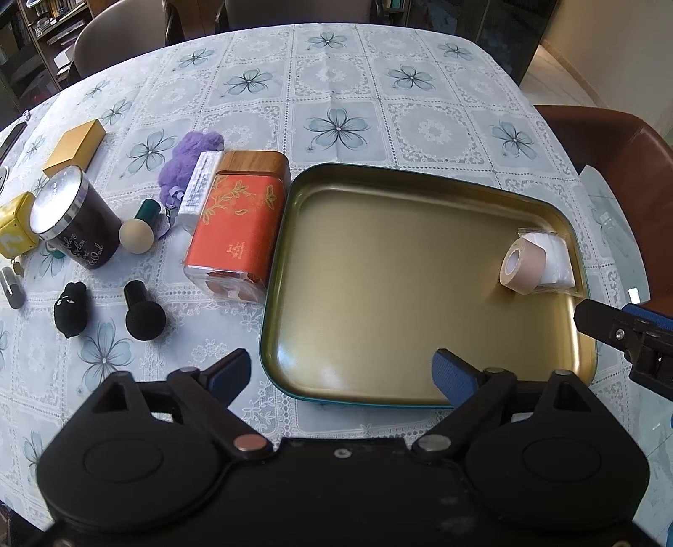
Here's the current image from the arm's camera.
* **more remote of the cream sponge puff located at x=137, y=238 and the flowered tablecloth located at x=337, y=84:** flowered tablecloth
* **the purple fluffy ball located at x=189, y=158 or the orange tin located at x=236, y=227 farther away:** purple fluffy ball
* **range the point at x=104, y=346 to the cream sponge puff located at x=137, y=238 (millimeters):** 115
